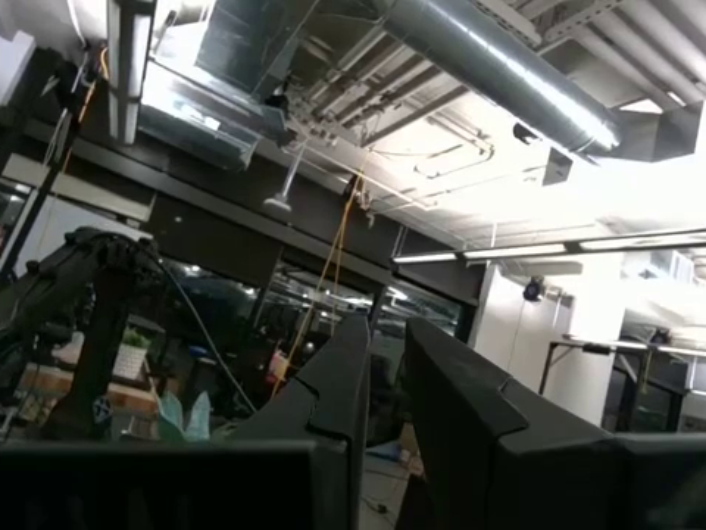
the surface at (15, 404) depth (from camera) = 1353 millimetres.
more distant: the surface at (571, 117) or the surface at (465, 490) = The surface at (571, 117).
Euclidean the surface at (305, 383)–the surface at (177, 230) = 3824 millimetres.
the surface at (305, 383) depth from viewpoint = 73 millimetres.
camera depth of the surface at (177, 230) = 3646 millimetres.
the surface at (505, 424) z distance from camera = 62 millimetres.
